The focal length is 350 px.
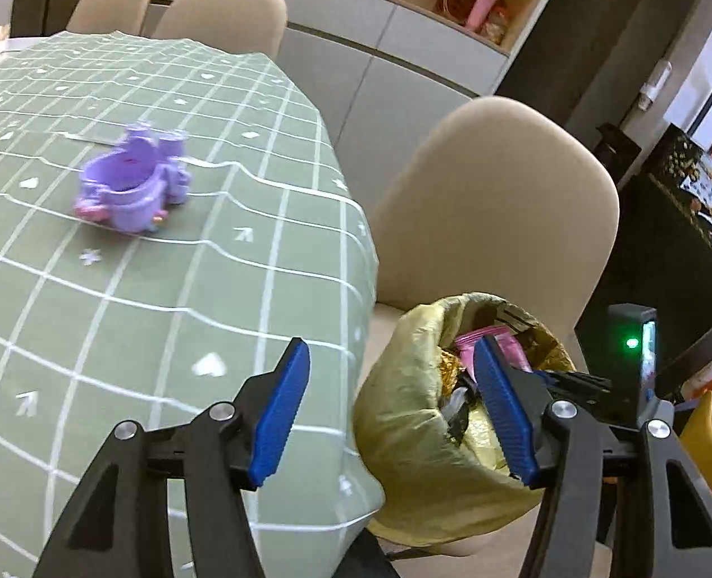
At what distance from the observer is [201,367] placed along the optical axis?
0.508 ft

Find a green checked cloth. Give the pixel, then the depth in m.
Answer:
(112, 296), 0.156 m

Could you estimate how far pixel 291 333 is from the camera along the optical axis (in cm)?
18.8

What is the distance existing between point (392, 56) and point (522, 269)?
0.850 meters

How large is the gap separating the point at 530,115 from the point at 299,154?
40.8 centimetres

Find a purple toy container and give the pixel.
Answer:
[132,184]

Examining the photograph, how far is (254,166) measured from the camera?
27.4 centimetres

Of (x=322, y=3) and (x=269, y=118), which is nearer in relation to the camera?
(x=269, y=118)

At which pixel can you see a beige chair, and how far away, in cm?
(493, 205), 51.5 cm

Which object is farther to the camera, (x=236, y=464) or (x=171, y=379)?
(x=171, y=379)

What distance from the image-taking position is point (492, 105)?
1.533 ft

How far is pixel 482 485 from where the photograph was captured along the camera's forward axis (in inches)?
9.05

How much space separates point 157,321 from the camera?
160 millimetres

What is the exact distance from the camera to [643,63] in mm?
1506

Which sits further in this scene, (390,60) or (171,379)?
(390,60)

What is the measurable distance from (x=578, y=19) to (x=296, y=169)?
9.803ft

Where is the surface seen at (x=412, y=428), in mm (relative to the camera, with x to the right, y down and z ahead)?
(42, 108, 248)

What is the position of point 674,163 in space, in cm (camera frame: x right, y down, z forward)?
(161.3, -60.9, 109.7)

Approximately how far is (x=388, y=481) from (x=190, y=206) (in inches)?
10.92

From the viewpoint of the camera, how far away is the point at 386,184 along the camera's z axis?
130.0 cm
